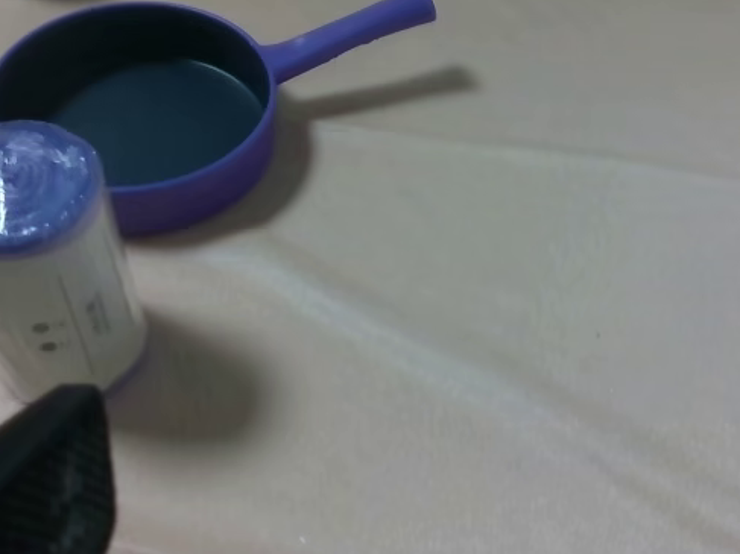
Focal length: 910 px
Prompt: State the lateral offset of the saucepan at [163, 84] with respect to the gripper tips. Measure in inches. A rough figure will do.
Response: 6 inches to the left.

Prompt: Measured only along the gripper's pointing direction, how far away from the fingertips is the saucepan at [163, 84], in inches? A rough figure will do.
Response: 16 inches.

